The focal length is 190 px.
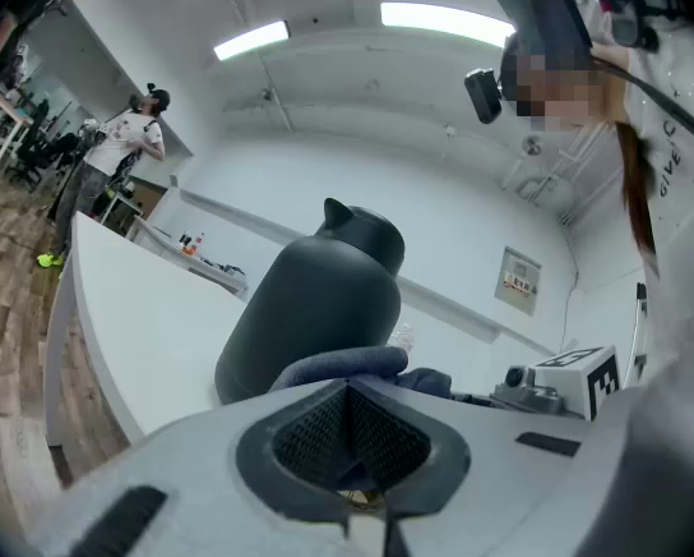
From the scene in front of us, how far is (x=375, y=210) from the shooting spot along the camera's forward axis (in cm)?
194.1

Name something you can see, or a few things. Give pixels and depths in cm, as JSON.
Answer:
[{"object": "wall notice", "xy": [519, 280], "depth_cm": 154.3}]

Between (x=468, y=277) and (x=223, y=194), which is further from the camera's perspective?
(x=223, y=194)

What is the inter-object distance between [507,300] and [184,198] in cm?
478.2

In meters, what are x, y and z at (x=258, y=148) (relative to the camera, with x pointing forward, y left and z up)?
(2.599, 1.400, 2.078)

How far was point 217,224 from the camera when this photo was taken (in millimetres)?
2319

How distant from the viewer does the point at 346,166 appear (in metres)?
2.197

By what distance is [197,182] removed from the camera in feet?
8.596

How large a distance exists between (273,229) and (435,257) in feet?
5.834

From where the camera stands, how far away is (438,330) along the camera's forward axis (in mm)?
1606

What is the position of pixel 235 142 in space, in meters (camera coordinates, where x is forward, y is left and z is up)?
(2.813, 2.011, 2.493)

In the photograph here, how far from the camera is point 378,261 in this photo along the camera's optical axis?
0.164m

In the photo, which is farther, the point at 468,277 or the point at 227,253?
the point at 227,253

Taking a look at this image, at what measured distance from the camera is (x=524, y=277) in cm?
154.2

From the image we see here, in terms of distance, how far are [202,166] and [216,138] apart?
0.769 meters

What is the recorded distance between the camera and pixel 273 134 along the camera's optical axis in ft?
8.773

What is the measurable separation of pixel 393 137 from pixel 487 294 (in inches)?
85.84

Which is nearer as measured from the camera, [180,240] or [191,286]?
[191,286]
